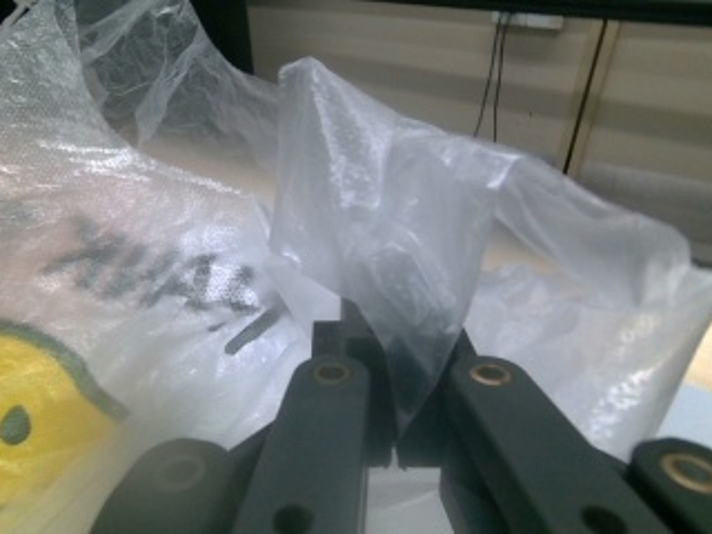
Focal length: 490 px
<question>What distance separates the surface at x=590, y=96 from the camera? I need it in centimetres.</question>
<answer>approximately 129.2cm</answer>
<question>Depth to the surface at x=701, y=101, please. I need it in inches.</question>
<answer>approximately 46.6in</answer>
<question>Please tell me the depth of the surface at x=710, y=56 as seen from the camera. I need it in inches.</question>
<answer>approximately 44.5in</answer>
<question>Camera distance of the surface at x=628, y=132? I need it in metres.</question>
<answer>approximately 1.300m</answer>
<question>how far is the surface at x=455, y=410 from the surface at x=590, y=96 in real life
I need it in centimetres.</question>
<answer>approximately 144.3cm</answer>
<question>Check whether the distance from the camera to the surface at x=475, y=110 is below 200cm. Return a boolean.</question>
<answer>true</answer>
